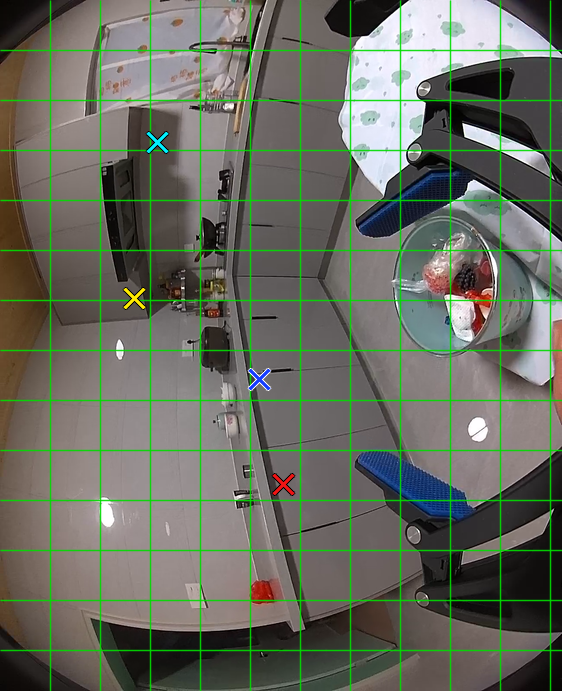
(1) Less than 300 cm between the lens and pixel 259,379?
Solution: yes
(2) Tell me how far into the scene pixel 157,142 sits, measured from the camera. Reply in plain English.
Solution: Pixel 157,142 sits about 137.9 cm away.
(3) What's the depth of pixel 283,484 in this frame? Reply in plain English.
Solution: Around 97.6 cm.
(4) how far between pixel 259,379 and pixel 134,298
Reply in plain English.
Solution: I'd say 144.5 cm.
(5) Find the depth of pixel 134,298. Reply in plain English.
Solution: About 197.8 cm from the camera.
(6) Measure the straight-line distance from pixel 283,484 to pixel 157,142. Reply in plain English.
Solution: 229.9 cm
